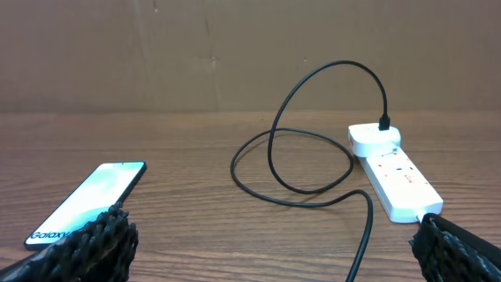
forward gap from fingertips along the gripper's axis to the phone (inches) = 10
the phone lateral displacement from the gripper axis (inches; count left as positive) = +10
